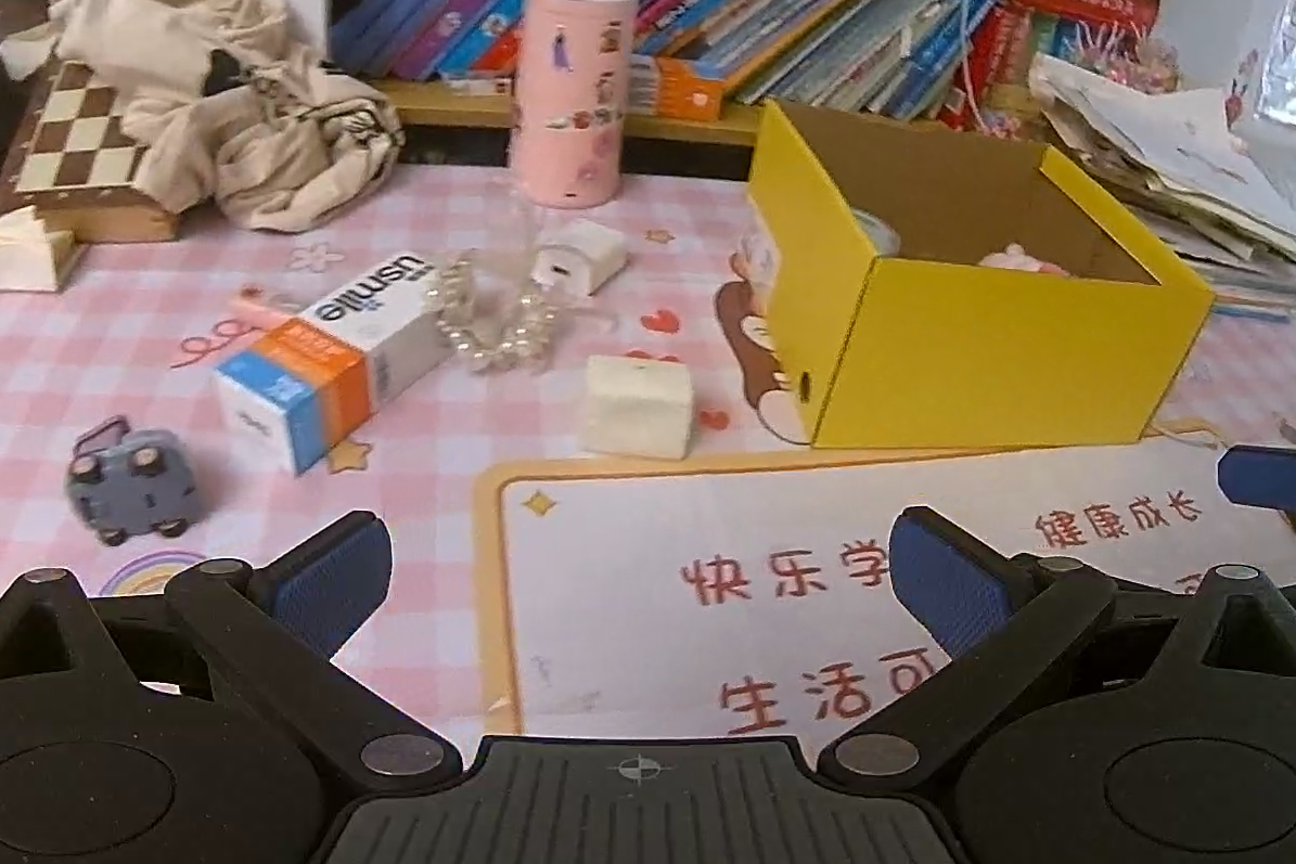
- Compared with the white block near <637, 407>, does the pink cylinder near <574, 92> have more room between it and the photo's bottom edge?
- Yes
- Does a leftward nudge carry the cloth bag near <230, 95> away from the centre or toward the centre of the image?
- Away from the centre
